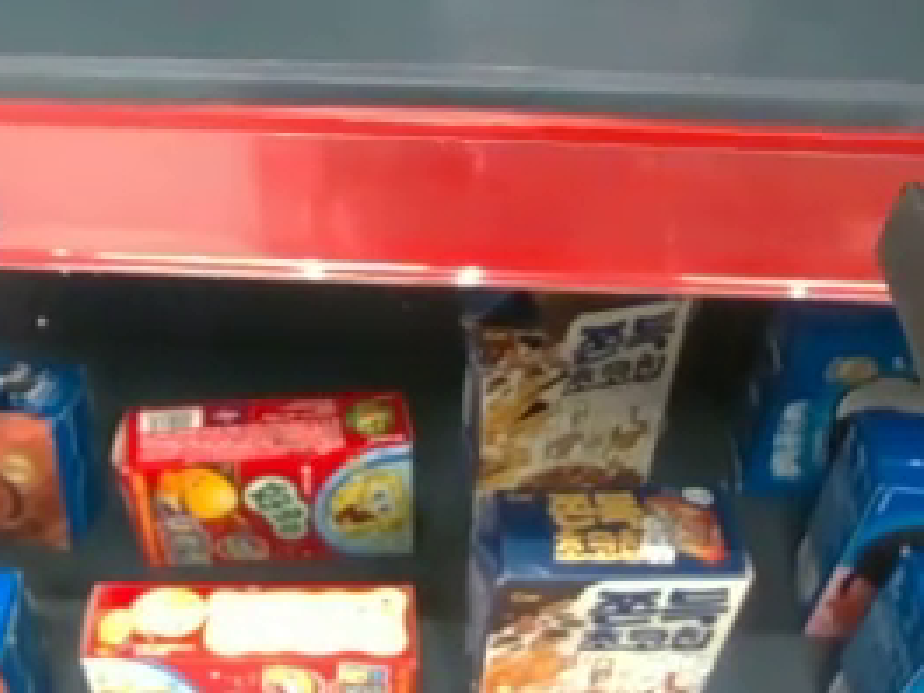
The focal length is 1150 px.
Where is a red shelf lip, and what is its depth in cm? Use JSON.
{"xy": [155, 190], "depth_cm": 28.1}
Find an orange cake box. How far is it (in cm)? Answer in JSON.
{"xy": [232, 666], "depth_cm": 52.6}
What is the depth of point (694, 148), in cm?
26.8
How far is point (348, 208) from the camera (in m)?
0.278
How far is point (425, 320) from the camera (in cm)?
72.2
